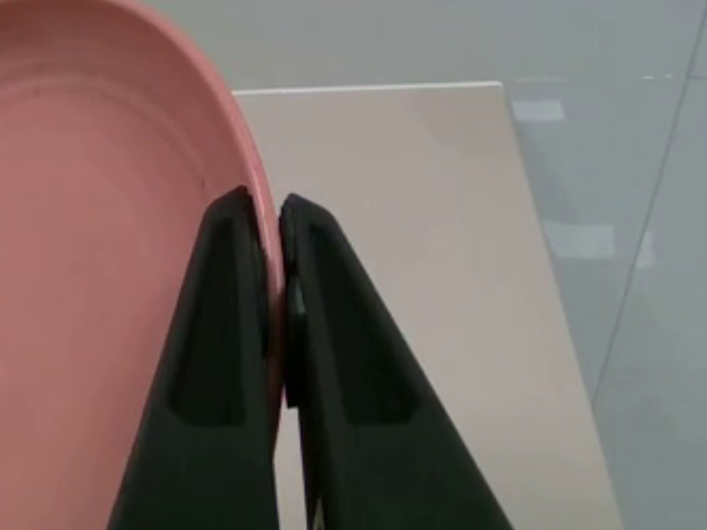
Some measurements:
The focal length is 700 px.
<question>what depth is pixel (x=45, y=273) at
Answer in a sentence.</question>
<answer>The distance from the camera to pixel (x=45, y=273) comes out to 5.8 in.</answer>
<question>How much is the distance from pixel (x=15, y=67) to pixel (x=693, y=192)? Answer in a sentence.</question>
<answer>Pixel (x=15, y=67) and pixel (x=693, y=192) sit about 30.4 in from each other.</answer>
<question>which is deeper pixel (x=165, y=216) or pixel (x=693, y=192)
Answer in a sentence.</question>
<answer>Between pixel (x=693, y=192) and pixel (x=165, y=216), the one that lies farther from the camera is pixel (x=693, y=192).</answer>
